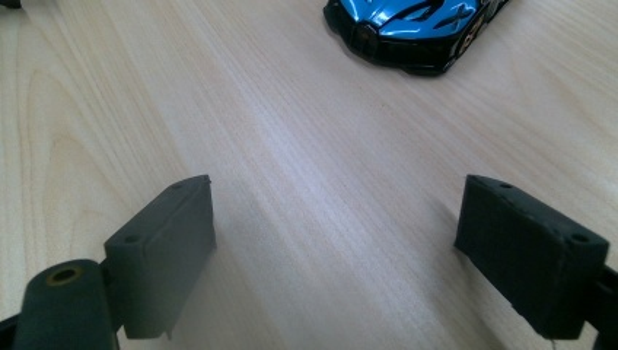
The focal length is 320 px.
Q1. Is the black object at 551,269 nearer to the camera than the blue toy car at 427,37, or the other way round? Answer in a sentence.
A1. In the comparison between the blue toy car at 427,37 and the black object at 551,269, the closer to the camera is the black object.

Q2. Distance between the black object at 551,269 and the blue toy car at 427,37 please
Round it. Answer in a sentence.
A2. The black object at 551,269 and the blue toy car at 427,37 are 9 cm apart.

